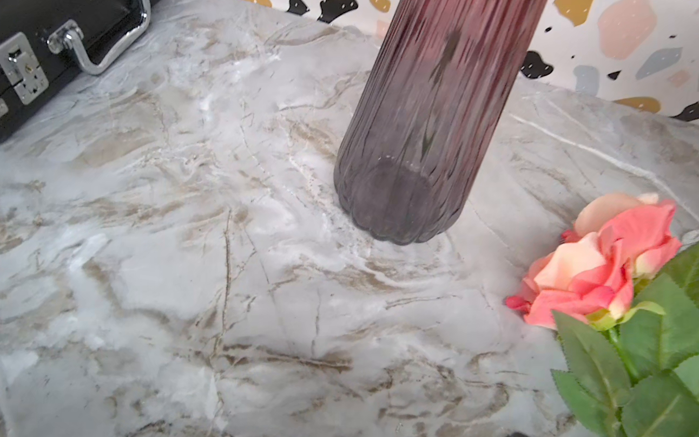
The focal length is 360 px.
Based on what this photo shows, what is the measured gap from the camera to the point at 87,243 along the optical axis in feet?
0.759

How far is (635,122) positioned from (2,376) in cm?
59.3

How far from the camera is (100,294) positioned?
213mm

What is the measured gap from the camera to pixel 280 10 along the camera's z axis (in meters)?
0.447

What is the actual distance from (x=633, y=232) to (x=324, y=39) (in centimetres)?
33.9

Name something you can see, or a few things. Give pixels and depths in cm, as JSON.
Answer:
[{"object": "purple vase", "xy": [438, 95], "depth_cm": 20.8}]

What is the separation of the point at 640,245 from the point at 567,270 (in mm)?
59

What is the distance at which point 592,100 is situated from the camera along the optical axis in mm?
449

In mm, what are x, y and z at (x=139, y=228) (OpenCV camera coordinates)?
(-148, 7, 245)

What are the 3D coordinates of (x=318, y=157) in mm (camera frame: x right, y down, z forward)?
(-28, -47, 317)

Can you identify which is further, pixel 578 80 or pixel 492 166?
pixel 578 80

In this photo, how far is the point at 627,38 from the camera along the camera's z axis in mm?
444

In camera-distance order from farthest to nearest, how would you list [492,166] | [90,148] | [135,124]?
[492,166] > [135,124] > [90,148]

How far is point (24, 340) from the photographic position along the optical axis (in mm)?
190

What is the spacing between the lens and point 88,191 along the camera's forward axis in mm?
254

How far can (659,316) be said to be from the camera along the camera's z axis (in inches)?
8.92

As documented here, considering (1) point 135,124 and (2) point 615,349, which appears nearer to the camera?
(2) point 615,349

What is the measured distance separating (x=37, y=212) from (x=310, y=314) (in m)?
0.202
